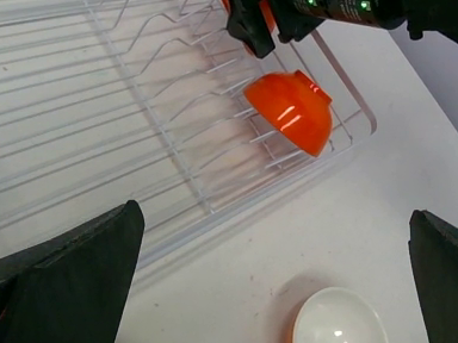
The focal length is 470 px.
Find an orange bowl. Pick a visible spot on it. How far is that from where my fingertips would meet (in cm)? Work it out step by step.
Where the fingertips would meet: at (274, 218), depth ~ 14.9 cm
Orange bowl: at (290, 100), depth ~ 48.6 cm
Forward = object depth - fingertip depth = 48.6 - 14.9 = 33.7 cm
Right of the fingertips ~ 0.3 cm
Down from the fingertips ~ -8.2 cm
Straight-line distance = sqrt(forward**2 + right**2 + down**2) = sqrt(33.7**2 + 0.3**2 + (-8.2)**2) = 34.7 cm
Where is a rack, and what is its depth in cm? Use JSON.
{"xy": [81, 76], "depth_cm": 48.7}
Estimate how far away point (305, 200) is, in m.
0.578
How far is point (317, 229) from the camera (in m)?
0.568
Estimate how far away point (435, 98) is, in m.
0.871
